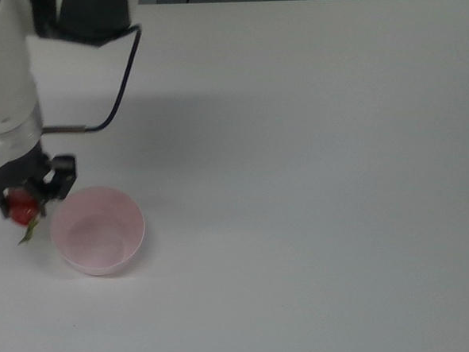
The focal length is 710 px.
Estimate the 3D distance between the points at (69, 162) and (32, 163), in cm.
6.4
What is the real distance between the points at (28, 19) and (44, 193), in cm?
23.7
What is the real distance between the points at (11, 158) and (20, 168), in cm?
3.3
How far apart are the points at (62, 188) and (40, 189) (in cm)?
2.5
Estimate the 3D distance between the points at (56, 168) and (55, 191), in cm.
4.1
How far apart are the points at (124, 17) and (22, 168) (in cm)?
18.0
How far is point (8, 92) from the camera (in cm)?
57.1
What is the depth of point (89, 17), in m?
0.59
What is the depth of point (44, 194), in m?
0.79
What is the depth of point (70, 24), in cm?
59.5
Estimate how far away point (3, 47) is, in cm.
53.1
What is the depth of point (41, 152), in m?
0.71
